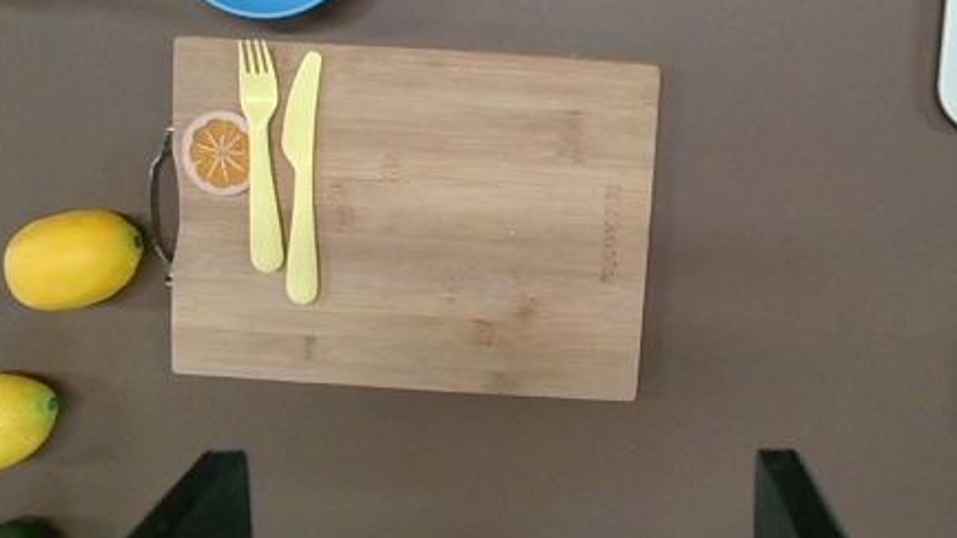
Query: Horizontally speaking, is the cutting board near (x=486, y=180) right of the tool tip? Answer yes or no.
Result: no
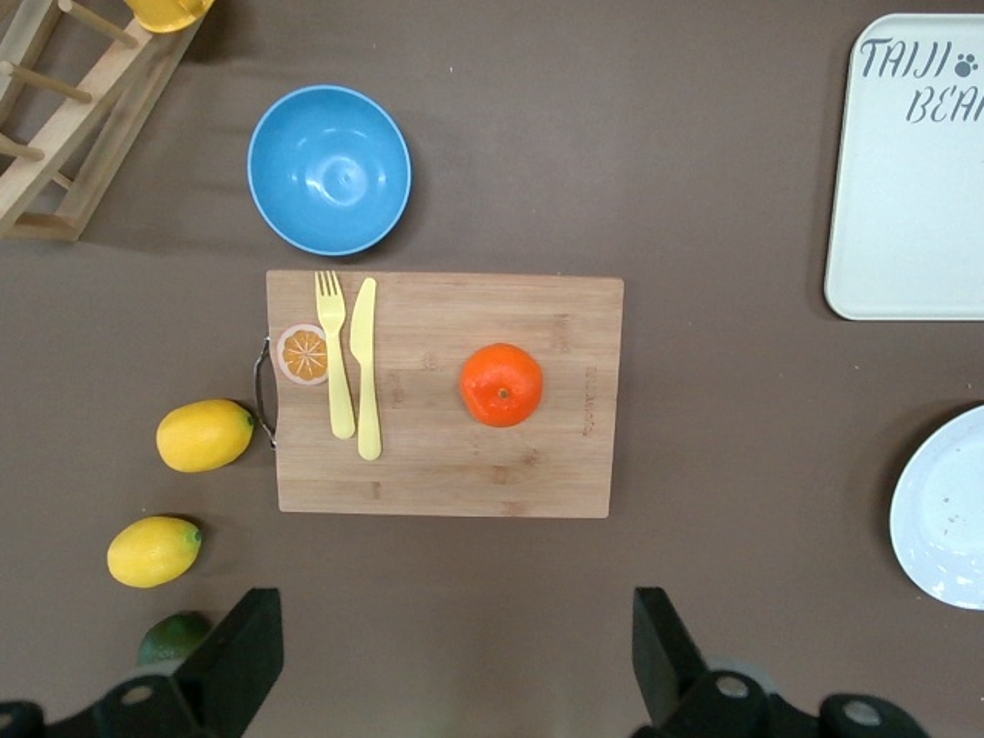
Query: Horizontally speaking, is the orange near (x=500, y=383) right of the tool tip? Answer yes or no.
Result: yes
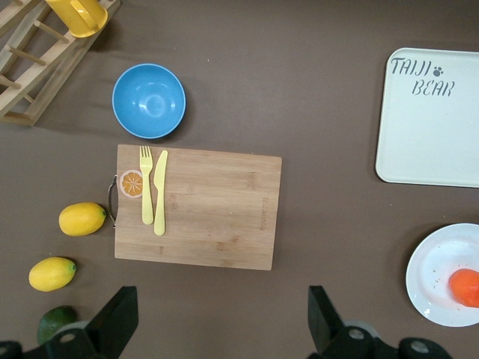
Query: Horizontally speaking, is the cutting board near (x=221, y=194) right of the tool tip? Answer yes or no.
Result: no
